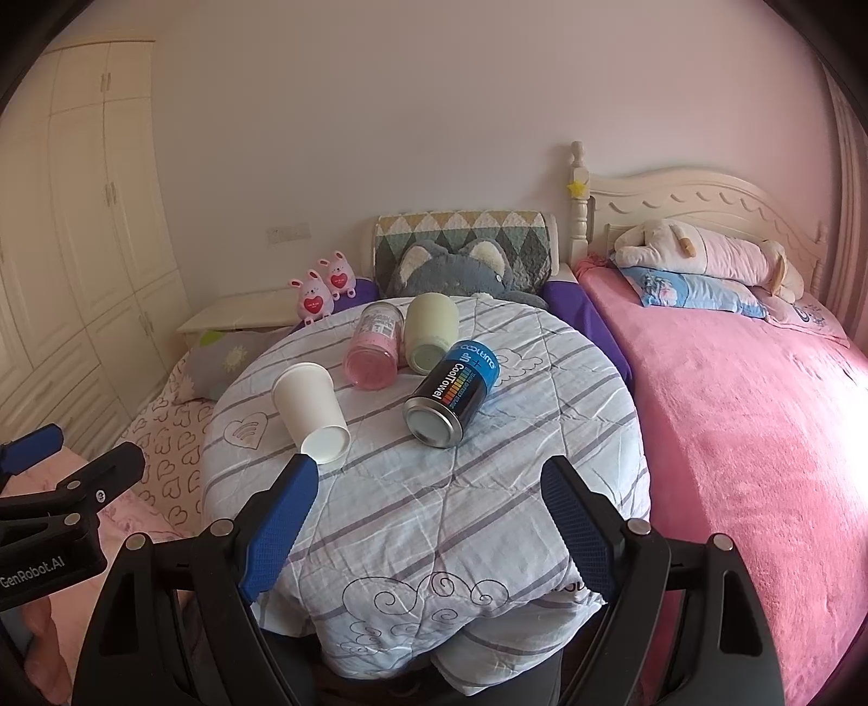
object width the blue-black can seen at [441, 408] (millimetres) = 60
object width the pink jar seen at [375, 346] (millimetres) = 61
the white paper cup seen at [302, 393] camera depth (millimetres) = 324
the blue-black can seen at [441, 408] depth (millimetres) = 298
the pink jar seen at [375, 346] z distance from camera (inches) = 15.6
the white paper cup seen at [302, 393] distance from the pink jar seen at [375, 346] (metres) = 0.109
